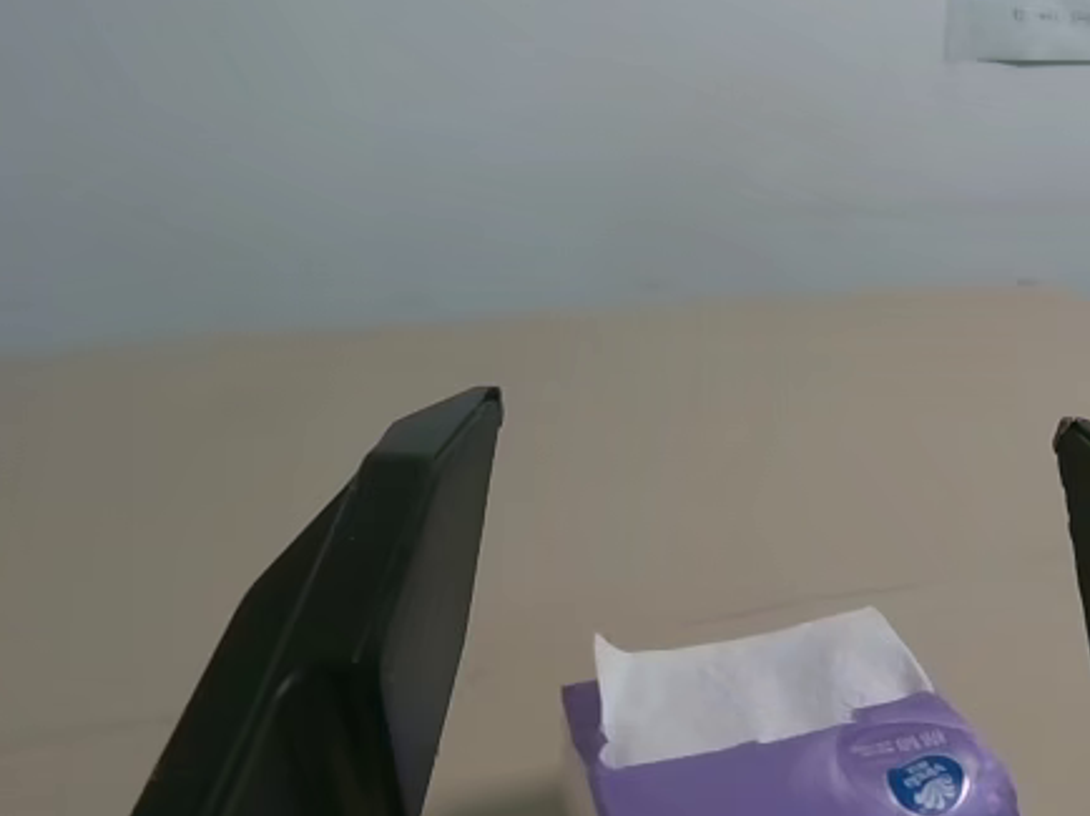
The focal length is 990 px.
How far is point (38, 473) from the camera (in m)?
0.597
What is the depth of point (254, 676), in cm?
7.7
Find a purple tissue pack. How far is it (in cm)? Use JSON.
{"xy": [900, 782], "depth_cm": 26.3}
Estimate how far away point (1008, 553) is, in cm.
51.0
